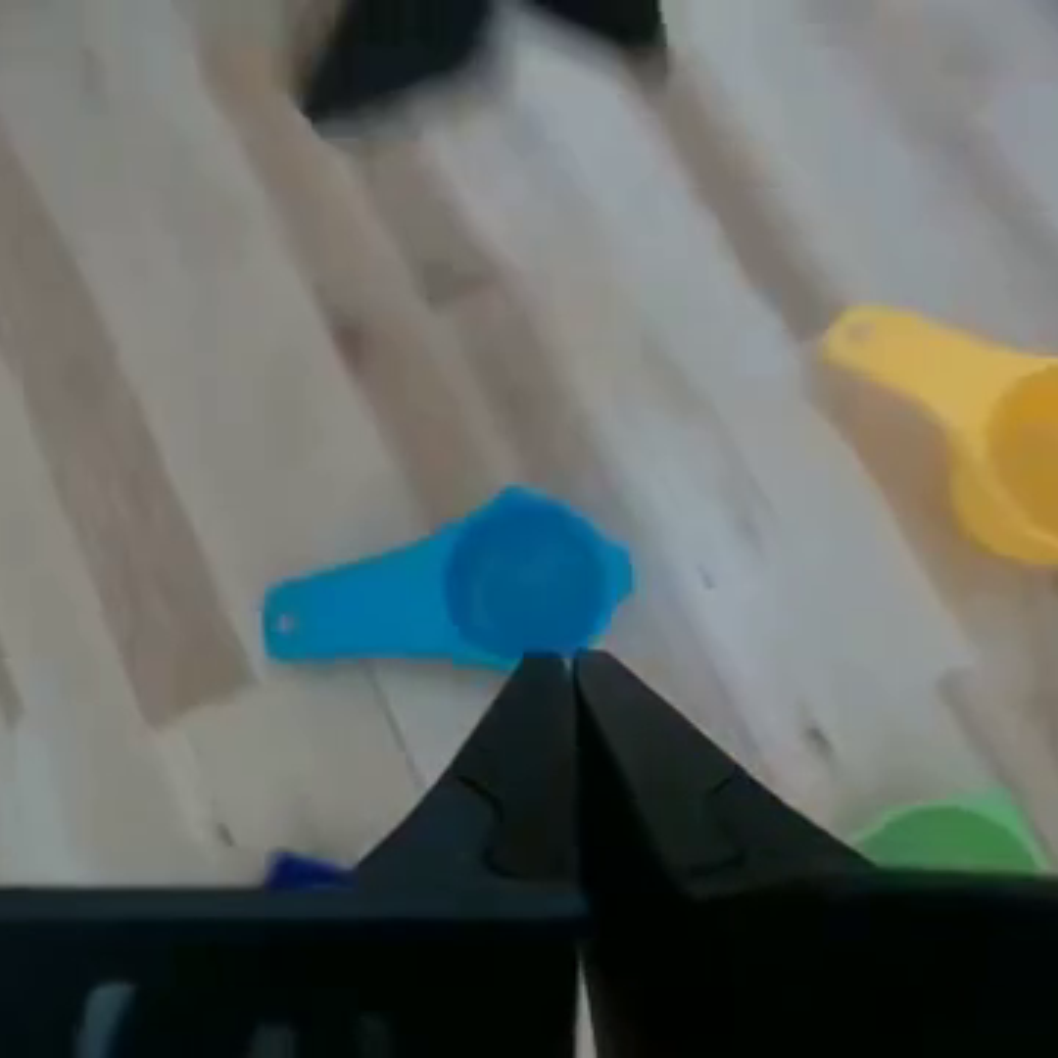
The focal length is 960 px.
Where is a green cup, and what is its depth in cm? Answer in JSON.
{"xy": [965, 833], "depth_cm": 32.6}
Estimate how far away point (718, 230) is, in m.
0.423
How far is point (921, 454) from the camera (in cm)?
39.4
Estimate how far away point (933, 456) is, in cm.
39.3
